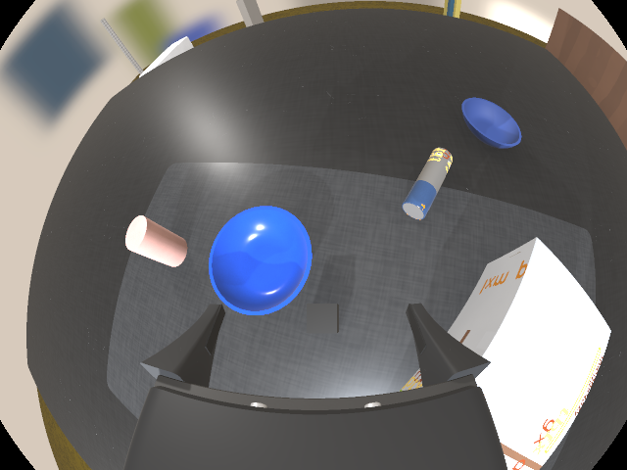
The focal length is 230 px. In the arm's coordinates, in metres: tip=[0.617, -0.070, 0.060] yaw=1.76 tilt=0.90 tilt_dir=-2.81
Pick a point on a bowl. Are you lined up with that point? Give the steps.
Bowl: pixel (260, 260)
Going straight down, the gripper lands at: (326, 313)
Offset right in the image ≈ -0.057 m
Offset up in the image ≈ 0.042 m
Image right, in the arm's axes = (cos(yaw), sin(yaw)) = (cos(1.76), sin(1.76)) = (-0.188, 0.982)
Image up, in the arm's axes = (-sin(yaw), cos(yaw)) = (-0.982, -0.188)
Move = offset right × image right + offset up × image up = -0.057 × (-0.188, 0.982) + 0.042 × (-0.982, -0.188) = (-0.031, -0.064) m
New position = tip + move = (0.617, -0.070) + (-0.031, -0.064) = (0.586, -0.134) m
Length of the move = √((-0.031)² + (-0.064)²) = 0.071 m
Lined up (within 0.02 m)? 0.071 ≥ 0.02, so no
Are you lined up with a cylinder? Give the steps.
Cylinder: pixel (155, 242)
Going straight down, the gripper lands at: (326, 313)
Offset right in the image ≈ -0.144 m
Offset up in the image ≈ 0.050 m
Image right, in the arm's axes = (cos(yaw), sin(yaw)) = (cos(1.76), sin(1.76)) = (-0.188, 0.982)
Image up, in the arm's axes = (-sin(yaw), cos(yaw)) = (-0.982, -0.188)
Move = offset right × image right + offset up × image up = -0.144 × (-0.188, 0.982) + 0.050 × (-0.982, -0.188) = (-0.022, -0.151) m
New position = tip + move = (0.617, -0.070) + (-0.022, -0.151) = (0.595, -0.221) m
Length of the move = √((-0.022)² + (-0.151)²) = 0.153 m
Lined up (within 0.02 m)? 0.153 ≥ 0.02, so no
